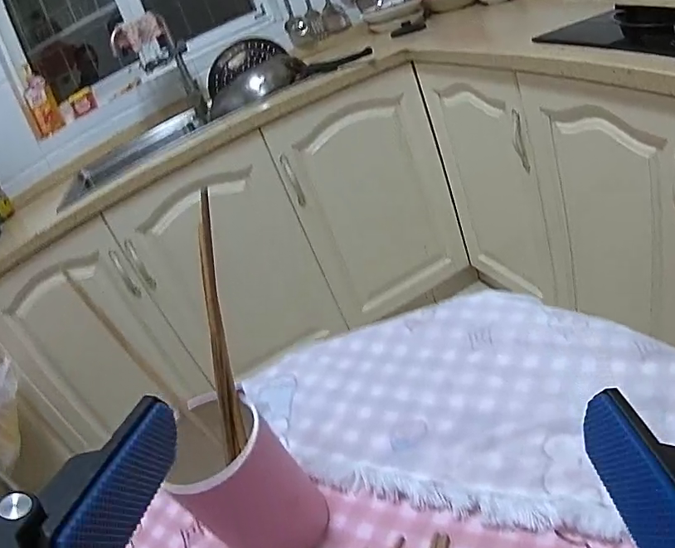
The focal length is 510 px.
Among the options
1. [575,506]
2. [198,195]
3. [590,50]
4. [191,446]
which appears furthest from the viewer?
[198,195]

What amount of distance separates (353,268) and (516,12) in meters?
0.85

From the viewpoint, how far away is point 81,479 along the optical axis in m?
0.08

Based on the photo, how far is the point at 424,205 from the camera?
1429mm

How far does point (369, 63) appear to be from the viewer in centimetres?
119.6

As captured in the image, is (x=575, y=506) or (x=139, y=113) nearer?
(x=575, y=506)

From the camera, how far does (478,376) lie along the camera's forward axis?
39.7 cm

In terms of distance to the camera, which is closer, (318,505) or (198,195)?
(318,505)

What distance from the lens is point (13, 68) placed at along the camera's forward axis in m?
1.36

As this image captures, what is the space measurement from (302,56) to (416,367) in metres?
1.38

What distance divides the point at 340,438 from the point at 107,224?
940 mm

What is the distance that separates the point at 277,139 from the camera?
3.931ft

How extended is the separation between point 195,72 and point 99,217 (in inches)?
29.13

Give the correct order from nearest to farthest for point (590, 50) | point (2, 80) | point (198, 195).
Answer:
point (590, 50) < point (198, 195) < point (2, 80)

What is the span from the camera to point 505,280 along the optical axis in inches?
56.03

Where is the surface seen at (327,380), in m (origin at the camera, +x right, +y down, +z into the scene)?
(-0.010, 0.097, 0.462)

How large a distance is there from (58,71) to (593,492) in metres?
1.84

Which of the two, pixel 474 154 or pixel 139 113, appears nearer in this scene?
pixel 474 154

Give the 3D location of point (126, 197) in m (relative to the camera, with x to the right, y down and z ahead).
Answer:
(-0.495, -0.172, 1.117)

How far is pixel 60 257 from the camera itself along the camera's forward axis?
110.4cm

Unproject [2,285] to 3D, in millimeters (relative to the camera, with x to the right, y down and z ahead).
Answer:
(-826, 37, 1067)

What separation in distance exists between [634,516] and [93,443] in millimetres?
1531

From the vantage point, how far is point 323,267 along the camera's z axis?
4.544 feet
